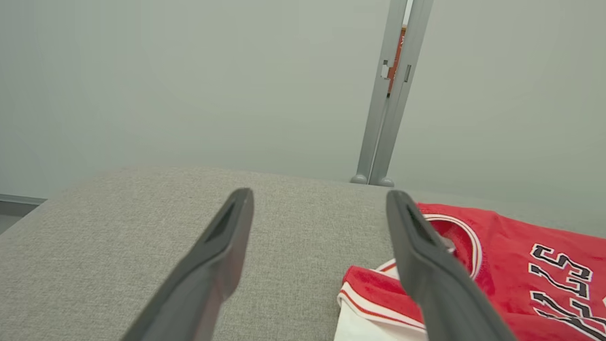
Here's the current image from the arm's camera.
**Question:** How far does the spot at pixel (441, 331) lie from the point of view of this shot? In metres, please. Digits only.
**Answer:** 0.067

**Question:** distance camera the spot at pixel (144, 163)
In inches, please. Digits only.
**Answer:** 31.5

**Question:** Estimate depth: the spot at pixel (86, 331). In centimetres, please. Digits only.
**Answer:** 22.6

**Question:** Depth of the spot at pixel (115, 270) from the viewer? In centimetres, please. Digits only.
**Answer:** 27.8

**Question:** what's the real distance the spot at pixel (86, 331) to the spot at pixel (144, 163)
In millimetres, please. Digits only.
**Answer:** 630

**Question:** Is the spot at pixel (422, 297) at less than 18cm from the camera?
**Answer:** Yes

